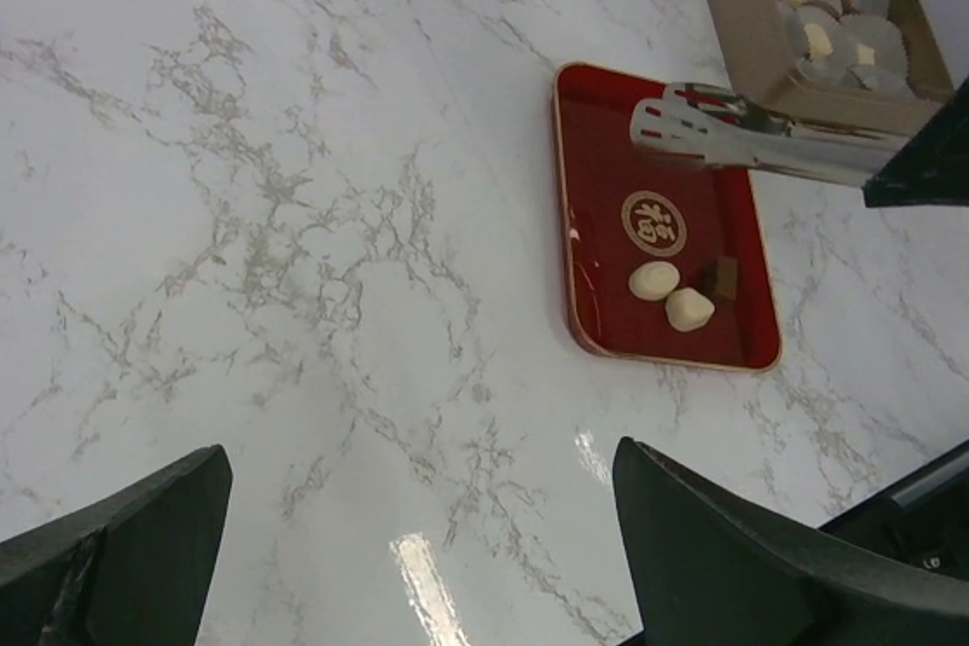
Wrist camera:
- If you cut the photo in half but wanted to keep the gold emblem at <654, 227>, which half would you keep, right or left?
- right
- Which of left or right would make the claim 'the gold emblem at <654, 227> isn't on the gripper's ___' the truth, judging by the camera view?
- left
